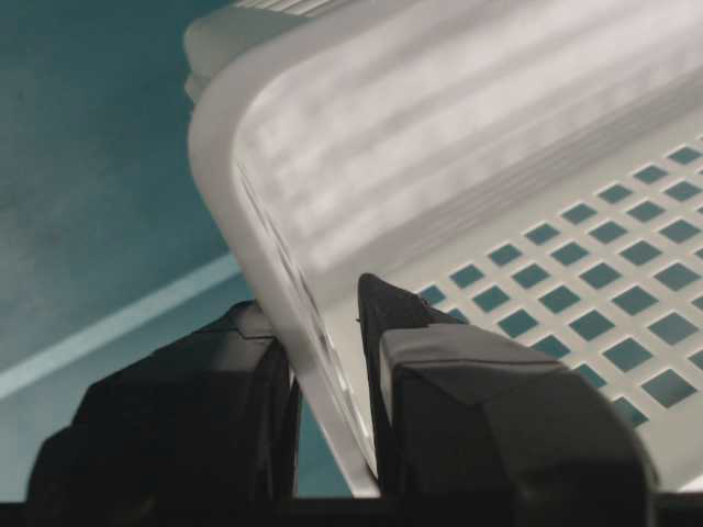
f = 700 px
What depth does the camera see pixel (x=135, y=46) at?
About 0.344 m.
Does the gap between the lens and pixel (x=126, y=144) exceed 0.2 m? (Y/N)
Y
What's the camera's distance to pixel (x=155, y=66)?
0.350 m or so.
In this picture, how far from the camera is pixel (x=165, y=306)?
Close to 0.391 m.
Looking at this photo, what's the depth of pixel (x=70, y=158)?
Pixel (x=70, y=158) sits about 0.351 m away.
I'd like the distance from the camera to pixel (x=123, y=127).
Looks like 0.356 m.
